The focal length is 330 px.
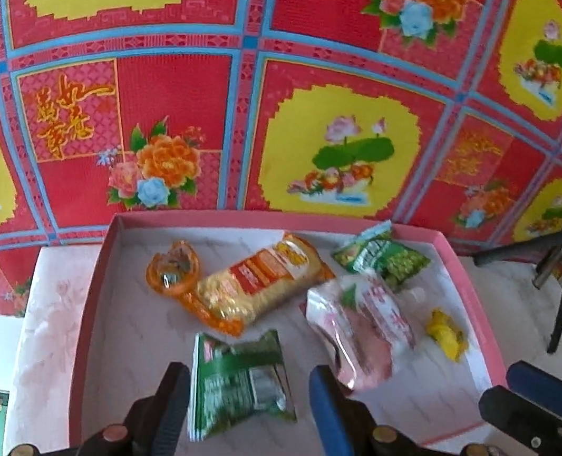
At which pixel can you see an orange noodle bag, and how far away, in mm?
[261,283], 202 mm

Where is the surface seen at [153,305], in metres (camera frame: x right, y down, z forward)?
(-0.084, 0.050, 0.196)

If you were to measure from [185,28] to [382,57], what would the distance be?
0.11 meters

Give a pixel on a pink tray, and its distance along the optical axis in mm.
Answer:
(79, 351), 136 mm

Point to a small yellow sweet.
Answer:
(448, 335)

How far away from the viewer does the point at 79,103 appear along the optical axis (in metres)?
0.15

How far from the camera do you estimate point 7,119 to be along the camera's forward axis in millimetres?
141

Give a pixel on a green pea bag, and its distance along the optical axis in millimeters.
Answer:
(383, 254), 243 millimeters

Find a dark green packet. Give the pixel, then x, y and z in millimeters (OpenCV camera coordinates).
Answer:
[243, 385], at (-17, 74, 138)

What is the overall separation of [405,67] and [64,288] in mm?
273

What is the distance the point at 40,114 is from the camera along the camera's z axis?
0.15 m

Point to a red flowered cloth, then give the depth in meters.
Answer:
[261,61], 0.165 meters

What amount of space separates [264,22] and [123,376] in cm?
21.5

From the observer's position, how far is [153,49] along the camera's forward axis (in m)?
0.15

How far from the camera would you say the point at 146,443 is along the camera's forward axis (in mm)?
61

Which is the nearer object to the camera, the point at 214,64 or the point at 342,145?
the point at 214,64

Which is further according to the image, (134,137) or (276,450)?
(134,137)

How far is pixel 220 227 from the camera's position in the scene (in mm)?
239

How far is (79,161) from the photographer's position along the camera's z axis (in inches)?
7.11

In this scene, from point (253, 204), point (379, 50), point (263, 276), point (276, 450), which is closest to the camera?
point (276, 450)

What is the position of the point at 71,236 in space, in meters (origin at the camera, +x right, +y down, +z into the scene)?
(-0.166, 0.001, 0.221)

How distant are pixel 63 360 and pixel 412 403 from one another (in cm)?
23.1

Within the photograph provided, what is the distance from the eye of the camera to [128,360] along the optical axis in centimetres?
16.5
